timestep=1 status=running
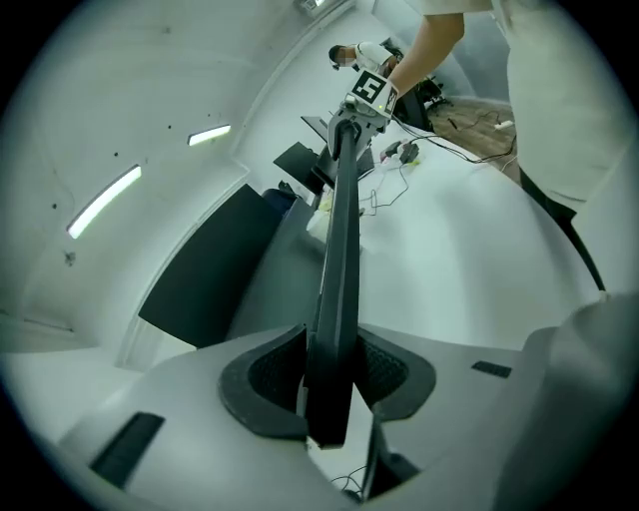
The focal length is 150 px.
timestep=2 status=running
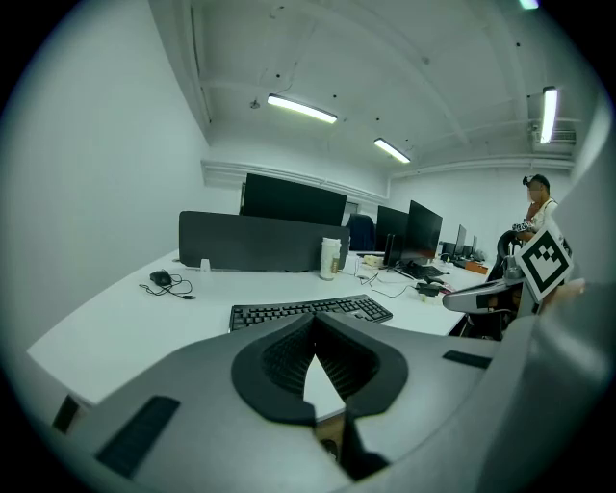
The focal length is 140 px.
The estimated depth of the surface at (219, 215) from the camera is 0.544 m.
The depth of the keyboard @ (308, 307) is 0.387 m.
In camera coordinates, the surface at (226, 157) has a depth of 2.672 m.
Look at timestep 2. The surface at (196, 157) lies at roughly 2.059 m from the camera.
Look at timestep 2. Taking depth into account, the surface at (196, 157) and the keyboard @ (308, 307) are 3.191 m apart.
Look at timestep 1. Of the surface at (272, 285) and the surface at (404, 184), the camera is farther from the surface at (404, 184).
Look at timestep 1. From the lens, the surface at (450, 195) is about 0.328 m away.
